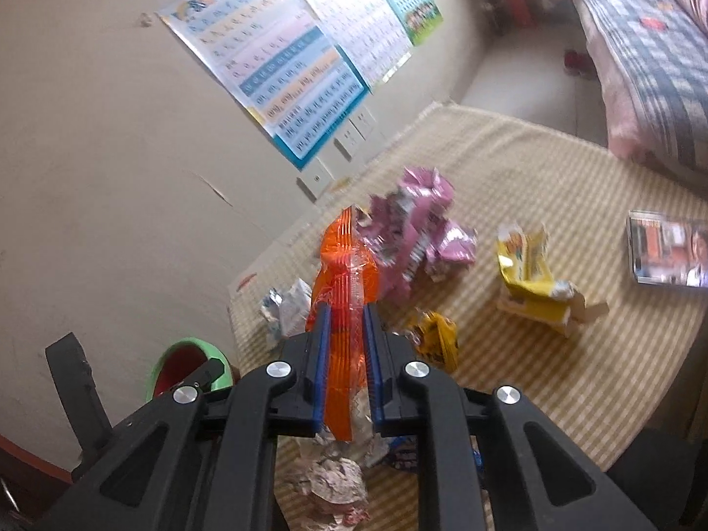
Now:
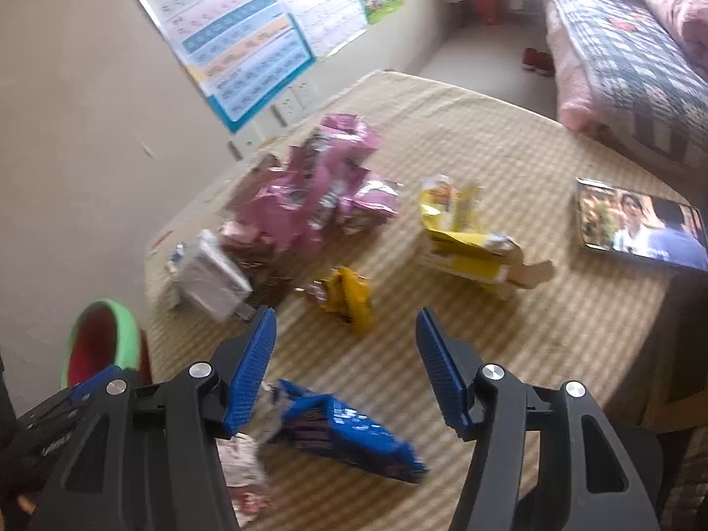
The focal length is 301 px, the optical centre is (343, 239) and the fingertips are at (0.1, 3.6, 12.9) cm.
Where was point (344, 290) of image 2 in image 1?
[439, 336]
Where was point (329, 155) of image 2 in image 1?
[414, 213]
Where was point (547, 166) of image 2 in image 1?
[603, 201]
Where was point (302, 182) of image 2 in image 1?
[391, 238]
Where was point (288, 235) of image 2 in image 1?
[383, 287]
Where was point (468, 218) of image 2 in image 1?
[538, 264]
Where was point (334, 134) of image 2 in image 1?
[416, 190]
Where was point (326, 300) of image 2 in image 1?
[420, 343]
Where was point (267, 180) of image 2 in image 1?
[357, 235]
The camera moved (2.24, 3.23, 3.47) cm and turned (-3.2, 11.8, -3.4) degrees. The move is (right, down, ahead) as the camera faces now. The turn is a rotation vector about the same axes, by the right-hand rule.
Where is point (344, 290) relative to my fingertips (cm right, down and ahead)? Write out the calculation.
Same point in image 1: (439, 336)
Lens distortion: too large to triangulate
Estimated depth: about 20.7 cm
Right of the camera = (x - centre x) * depth / focal length = (344 - 343) * 20.7 / 301 = 0.1 cm
Down from the camera = (y - centre y) * depth / focal length = (290 - 239) * 20.7 / 301 = 3.5 cm
From the fingertips = (right, down, depth) - fingertips = (0.1, 3.5, 20.7) - (0.1, 3.6, 12.9) = (0.0, -0.1, 7.8) cm
If I closed now, would that point be between the fingertips? no
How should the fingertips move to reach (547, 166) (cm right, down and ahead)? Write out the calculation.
Same point in image 1: (603, 201)
Lens distortion: too large to triangulate
Estimated depth: about 23.7 cm
Right of the camera: about 19.9 cm
Down from the camera: about -7.1 cm
From the fingertips = (right, down, depth) - fingertips = (19.9, -7.1, 23.7) - (0.1, 3.6, 12.9) = (19.8, -10.7, 10.8) cm
If I closed now, would that point be between the fingertips? no
